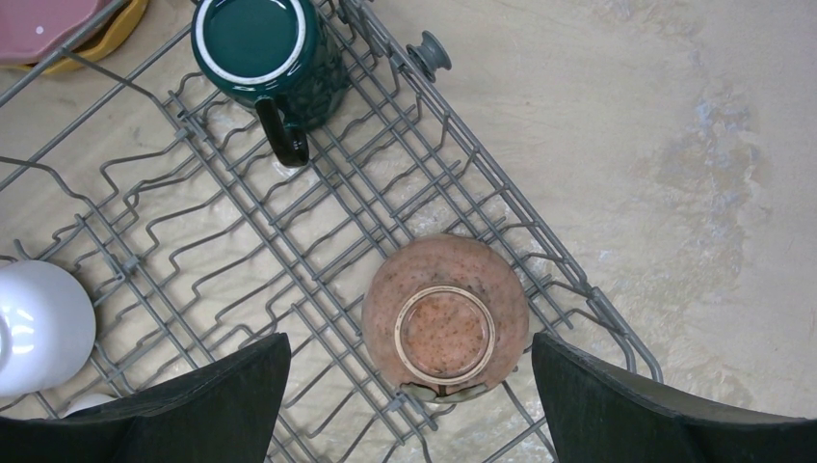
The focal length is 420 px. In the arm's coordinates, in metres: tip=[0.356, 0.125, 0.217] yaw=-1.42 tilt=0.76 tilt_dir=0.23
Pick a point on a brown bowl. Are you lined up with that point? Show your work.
Brown bowl: at (446, 301)
Spot straight below the gripper: (425, 296)
Offset right in the image ≈ 0.014 m
Offset up in the image ≈ -0.003 m
Image right, in the arm's axes = (cos(yaw), sin(yaw)) = (cos(-1.42), sin(-1.42)) = (0.150, -0.989)
Image up, in the arm's axes = (-sin(yaw), cos(yaw)) = (0.989, 0.150)
Move = offset right · image right + offset up · image up = 0.014 · (0.150, -0.989) + (-0.003) · (0.989, 0.150) = (-0.001, -0.014) m
New position = tip + move = (0.356, 0.125) + (-0.001, -0.014) = (0.355, 0.111) m
Length of the move = √((-0.001)² + (-0.014)²) = 0.014 m
Lined up (within 0.02 m)? 0.014 < 0.02, so yes
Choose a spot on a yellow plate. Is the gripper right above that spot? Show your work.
Yellow plate: at (109, 39)
Spot straight below the gripper: (425, 296)
Offset right in the image ≈ -0.265 m
Offset up in the image ≈ 0.208 m
Image right, in the arm's axes = (cos(yaw), sin(yaw)) = (cos(-1.42), sin(-1.42)) = (0.150, -0.989)
Image up, in the arm's axes = (-sin(yaw), cos(yaw)) = (0.989, 0.150)
Move = offset right · image right + offset up · image up = -0.265 · (0.150, -0.989) + 0.208 · (0.989, 0.150) = (0.166, 0.293) m
New position = tip + move = (0.356, 0.125) + (0.166, 0.293) = (0.522, 0.418) m
Length of the move = √(0.166² + 0.293²) = 0.337 m
Lined up (within 0.02 m)? 0.337 ≥ 0.02, so no
